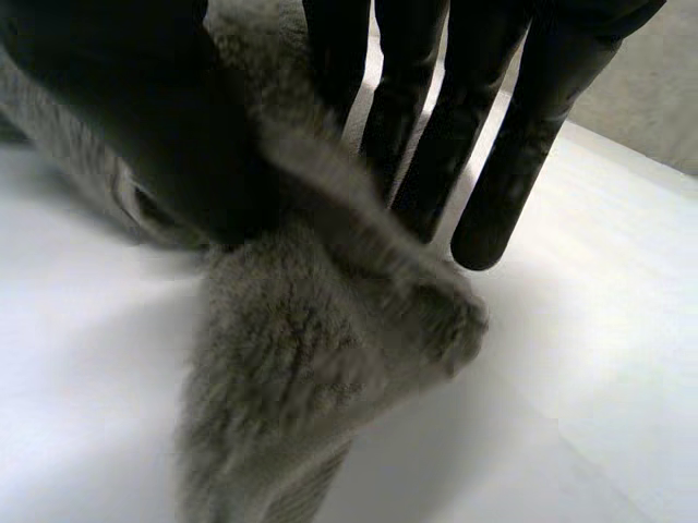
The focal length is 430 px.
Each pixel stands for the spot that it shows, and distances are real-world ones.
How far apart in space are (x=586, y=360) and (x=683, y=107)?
1.747 feet

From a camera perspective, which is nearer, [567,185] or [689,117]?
[567,185]

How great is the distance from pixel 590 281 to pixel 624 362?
0.051m

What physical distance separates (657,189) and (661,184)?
38 millimetres

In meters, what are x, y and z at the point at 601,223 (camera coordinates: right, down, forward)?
(0.158, -0.021, 0.263)

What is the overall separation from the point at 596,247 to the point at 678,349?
0.236ft

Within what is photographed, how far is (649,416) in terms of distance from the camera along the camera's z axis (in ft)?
0.442

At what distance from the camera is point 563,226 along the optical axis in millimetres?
242

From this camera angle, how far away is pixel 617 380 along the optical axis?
0.475 feet

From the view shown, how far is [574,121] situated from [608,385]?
1.890 feet

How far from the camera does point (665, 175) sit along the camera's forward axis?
0.465 meters

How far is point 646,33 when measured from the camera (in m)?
0.528

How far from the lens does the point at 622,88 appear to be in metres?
0.558

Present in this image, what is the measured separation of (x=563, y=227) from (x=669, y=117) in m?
0.426

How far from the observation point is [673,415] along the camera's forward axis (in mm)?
137

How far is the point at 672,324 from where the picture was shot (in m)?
0.183

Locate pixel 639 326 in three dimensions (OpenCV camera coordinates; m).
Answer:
(0.120, 0.028, 0.174)

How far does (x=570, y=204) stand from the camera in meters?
0.277

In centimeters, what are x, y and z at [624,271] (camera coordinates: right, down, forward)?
(13.9, 0.7, 21.2)

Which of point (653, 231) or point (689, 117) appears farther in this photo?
point (689, 117)
